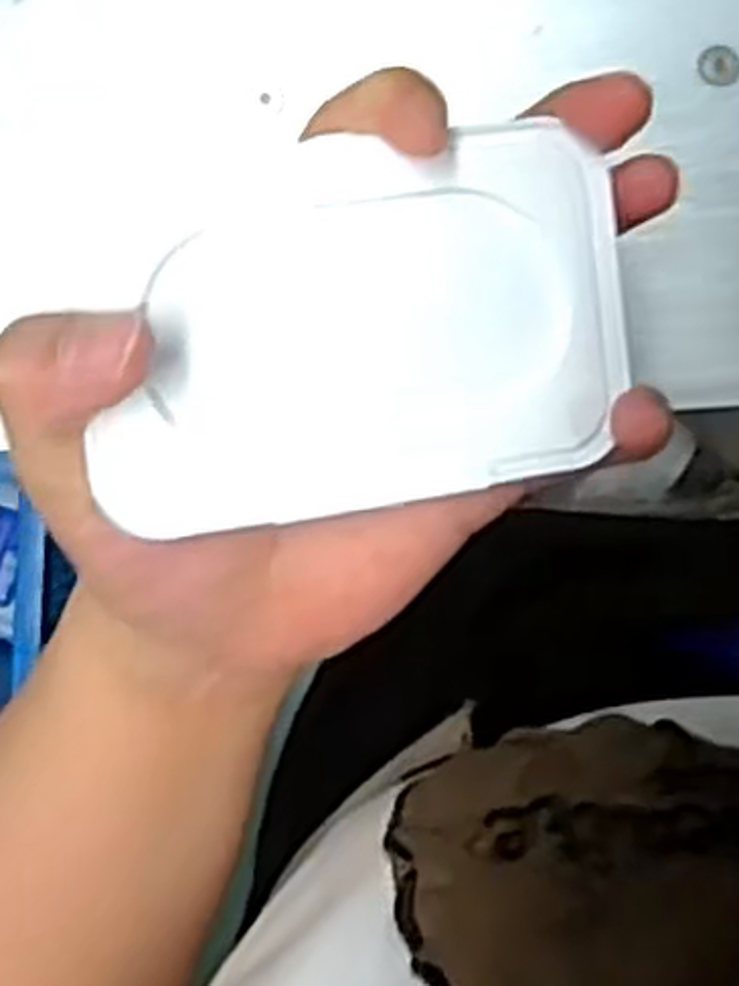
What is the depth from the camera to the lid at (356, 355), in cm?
26.5
